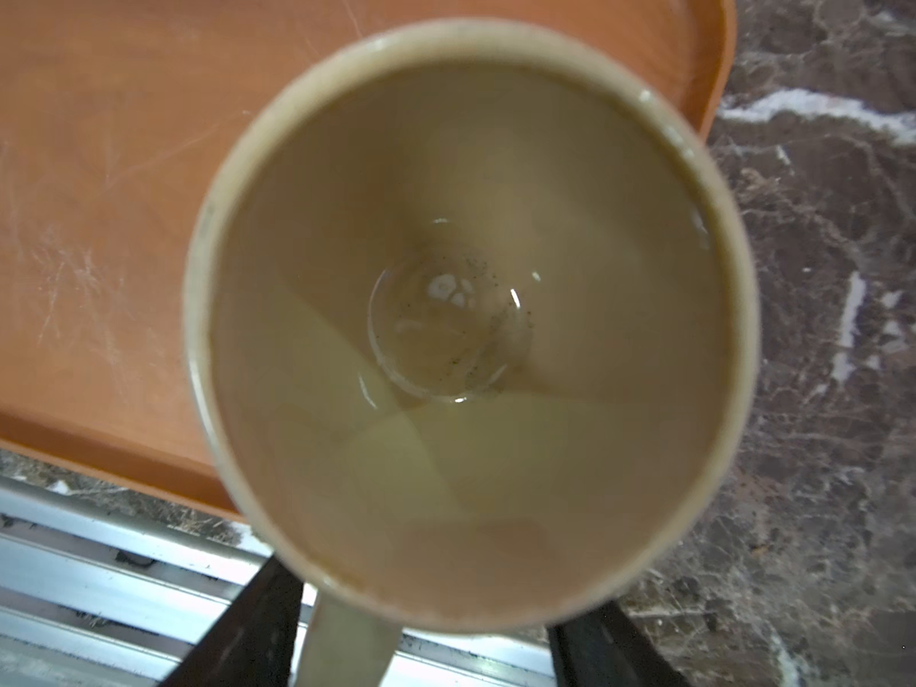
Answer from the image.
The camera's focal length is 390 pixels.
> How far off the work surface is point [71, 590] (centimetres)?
It's 0.0 cm up.
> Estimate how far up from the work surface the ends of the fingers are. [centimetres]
The drop is 6.0 cm.
